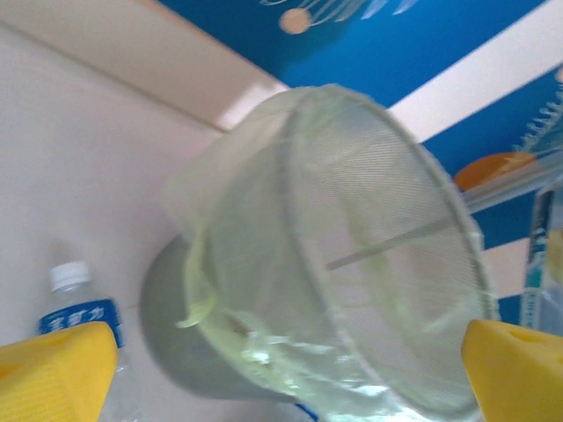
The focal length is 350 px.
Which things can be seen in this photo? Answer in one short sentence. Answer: A mesh bin with a pale green plastic liner, a clear plastic bottle, a blue patterned surface and two yellow gripper fingers are in view.
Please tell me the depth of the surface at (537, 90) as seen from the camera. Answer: 55.7 cm.
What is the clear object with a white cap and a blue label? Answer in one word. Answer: Bottle
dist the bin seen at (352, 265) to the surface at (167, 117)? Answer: 34.8 cm.
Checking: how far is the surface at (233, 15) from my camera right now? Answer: 43.3 cm.
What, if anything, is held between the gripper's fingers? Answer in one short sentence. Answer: The gripper isn't holding anything between its fingers.
